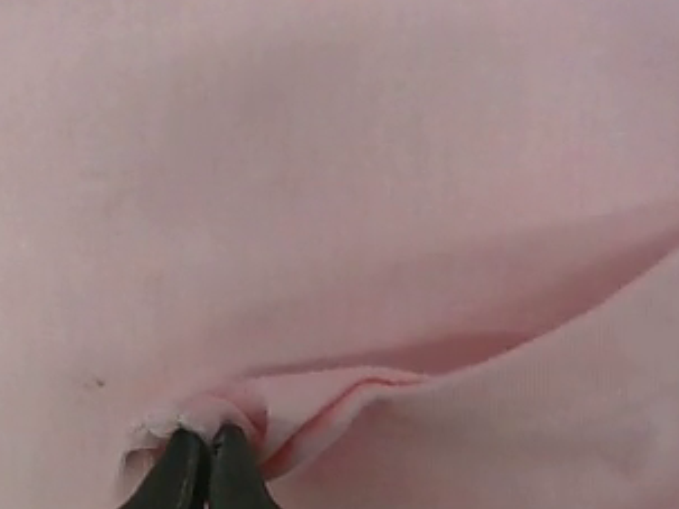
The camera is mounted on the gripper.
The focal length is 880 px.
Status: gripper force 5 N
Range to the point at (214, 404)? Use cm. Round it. 16 cm
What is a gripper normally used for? It is normally used for grasping and holding objects.
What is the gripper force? The gripper force is 5 N.
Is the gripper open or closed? The gripper is closed, pinching some fabric.
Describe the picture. A dark gripper at the bottom pinches the bunched edge of light pink fabric that fills the view.
